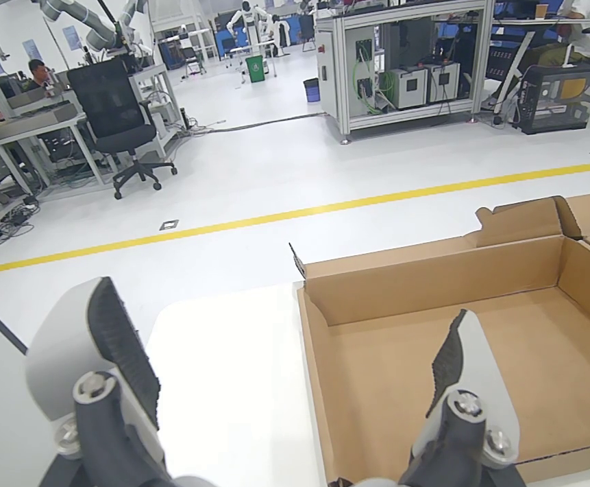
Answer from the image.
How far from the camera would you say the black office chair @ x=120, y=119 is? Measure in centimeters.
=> Roughly 292.0 cm from the viewpoint.
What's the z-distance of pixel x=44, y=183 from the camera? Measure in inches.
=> I'd say 138.2 in.
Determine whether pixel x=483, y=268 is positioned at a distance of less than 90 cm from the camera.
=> Yes.
